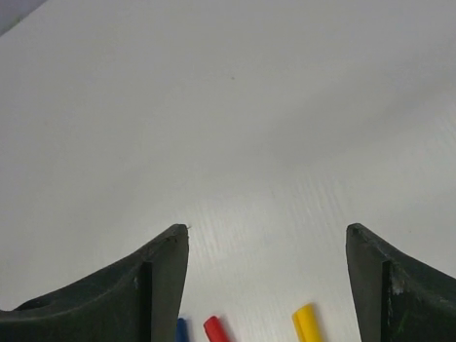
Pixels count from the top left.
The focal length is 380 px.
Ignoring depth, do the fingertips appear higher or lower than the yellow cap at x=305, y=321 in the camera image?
higher
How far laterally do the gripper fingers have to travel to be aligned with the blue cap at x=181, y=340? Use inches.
left: 2.5
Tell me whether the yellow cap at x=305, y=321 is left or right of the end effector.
right
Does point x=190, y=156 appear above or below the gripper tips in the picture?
above
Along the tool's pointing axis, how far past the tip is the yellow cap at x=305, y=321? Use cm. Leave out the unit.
1.0
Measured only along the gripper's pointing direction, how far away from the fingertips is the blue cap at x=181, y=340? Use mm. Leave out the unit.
11
